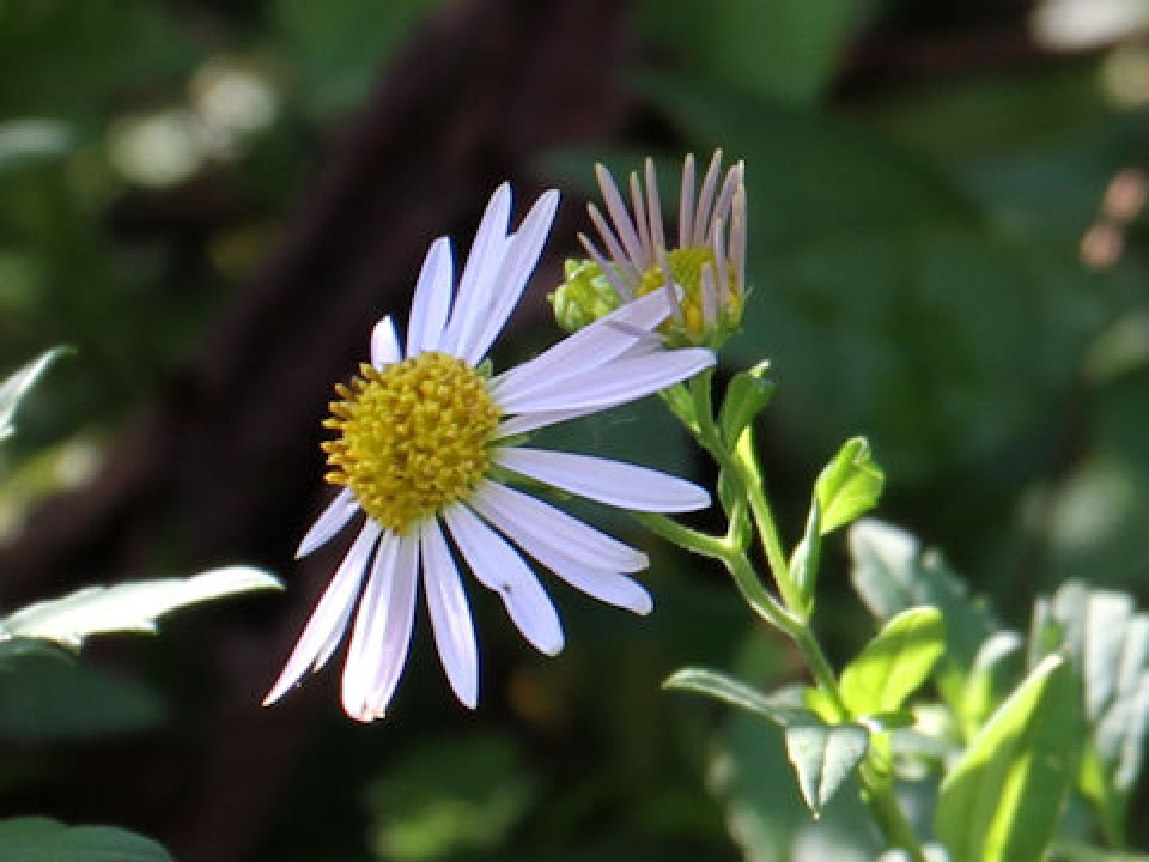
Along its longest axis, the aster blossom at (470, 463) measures 1.2 in.
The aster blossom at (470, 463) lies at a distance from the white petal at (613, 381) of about 0.5 in.
